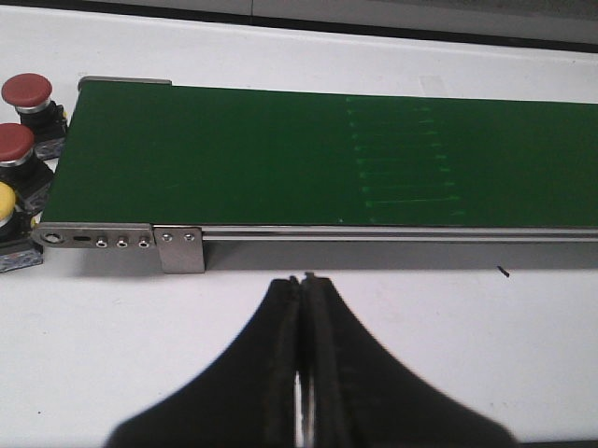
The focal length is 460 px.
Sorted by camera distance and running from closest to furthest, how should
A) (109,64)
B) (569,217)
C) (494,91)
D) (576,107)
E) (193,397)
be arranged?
(193,397) → (569,217) → (576,107) → (109,64) → (494,91)

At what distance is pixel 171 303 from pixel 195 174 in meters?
0.106

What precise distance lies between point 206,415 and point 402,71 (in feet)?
1.875

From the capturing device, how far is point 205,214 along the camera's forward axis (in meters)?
0.338

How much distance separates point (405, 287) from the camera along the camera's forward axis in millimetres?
401

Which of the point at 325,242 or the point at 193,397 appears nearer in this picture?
the point at 193,397

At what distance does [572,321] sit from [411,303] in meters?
0.142

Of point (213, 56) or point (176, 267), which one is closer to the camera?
point (176, 267)

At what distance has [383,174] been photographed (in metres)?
0.382

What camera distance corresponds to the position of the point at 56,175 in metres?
0.343

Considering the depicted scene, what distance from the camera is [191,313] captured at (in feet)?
1.197

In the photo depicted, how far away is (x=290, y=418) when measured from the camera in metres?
0.068

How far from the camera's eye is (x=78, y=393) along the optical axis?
322 millimetres

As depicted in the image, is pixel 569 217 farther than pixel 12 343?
Yes

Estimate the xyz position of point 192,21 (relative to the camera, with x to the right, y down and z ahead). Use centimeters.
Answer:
(-13.7, -23.0, 58.5)

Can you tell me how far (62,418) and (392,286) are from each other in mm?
268

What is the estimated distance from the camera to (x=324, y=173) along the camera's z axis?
14.78 inches

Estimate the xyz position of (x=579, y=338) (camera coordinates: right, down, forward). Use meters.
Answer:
(0.238, 0.115, 0.392)

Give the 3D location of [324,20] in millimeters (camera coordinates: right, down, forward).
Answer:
(33, -241, 605)

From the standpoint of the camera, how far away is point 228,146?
0.381 meters

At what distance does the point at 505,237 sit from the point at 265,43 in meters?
0.372

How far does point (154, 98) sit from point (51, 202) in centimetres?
12.7

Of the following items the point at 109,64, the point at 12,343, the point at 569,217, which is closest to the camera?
the point at 12,343
